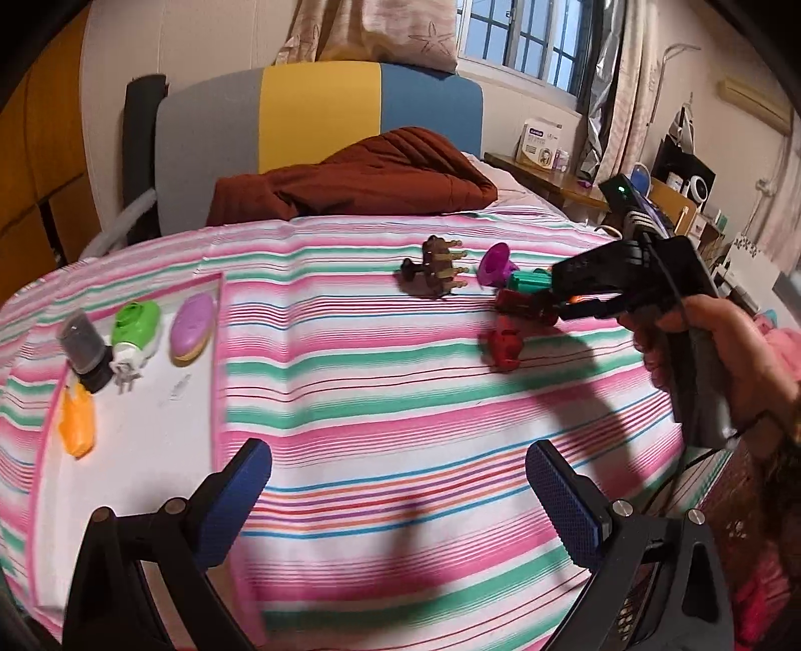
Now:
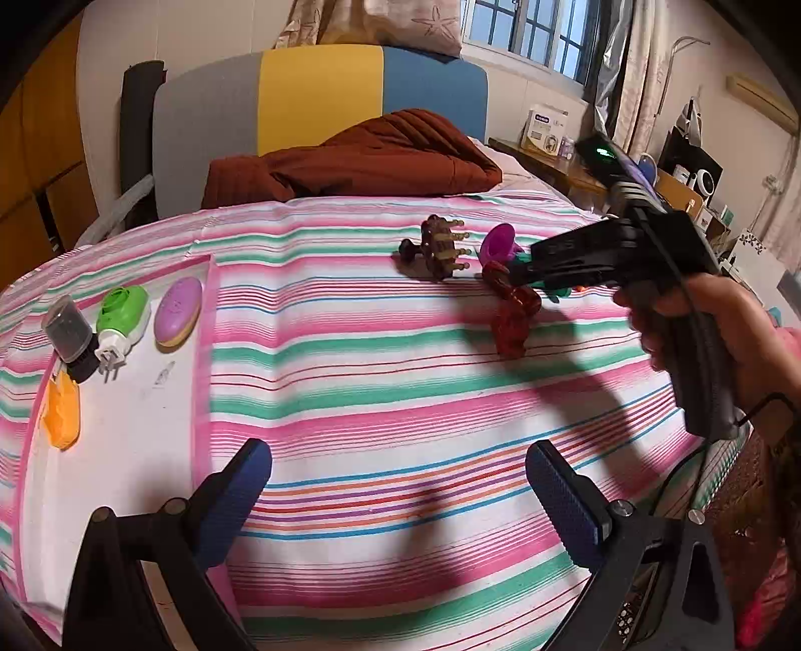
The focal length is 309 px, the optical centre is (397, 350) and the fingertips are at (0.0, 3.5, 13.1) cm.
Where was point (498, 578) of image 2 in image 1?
[498, 570]
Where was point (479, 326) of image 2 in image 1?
[477, 340]
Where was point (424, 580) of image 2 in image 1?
[429, 572]
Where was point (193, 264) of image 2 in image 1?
[205, 281]
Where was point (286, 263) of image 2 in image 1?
[293, 281]
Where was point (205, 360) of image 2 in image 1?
[219, 373]
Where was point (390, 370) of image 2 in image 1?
[395, 383]
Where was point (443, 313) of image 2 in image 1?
[443, 329]
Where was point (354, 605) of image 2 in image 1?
[365, 597]
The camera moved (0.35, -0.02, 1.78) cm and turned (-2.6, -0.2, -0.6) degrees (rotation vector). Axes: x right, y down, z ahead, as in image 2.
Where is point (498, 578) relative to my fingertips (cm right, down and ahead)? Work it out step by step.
Match in image 1: (498, 570)
Lens distortion: too large to triangulate
Estimated depth ~ 12.3 cm
Right of the camera ~ 5.3 cm
Down from the camera ~ 12.0 cm
From the fingertips = (right, down, depth) - fingertips = (5.3, 12.0, 12.3) - (0.0, 3.5, 13.1) = (5.3, 8.5, -0.8) cm
If I closed now, would that point be between the fingertips? no
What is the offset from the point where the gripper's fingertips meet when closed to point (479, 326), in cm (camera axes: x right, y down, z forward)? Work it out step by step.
Match in image 1: (477, 340)
Lens distortion: small
Without the rotation = (477, 340) rotated by (2.6, 0.2, 0.6) degrees = (479, 327)
Shift in y = 327 - 326 = 1 px, too small to triangulate
Estimated depth ~ 25.6 cm
Right of the camera ~ 7.0 cm
Down from the camera ~ -2.1 cm
From the fingertips = (right, down, depth) - fingertips = (7.0, -2.1, 25.6) - (0.0, 3.5, 13.1) = (7.0, -5.6, 12.5) cm
If I closed now, would that point be between the fingertips? no
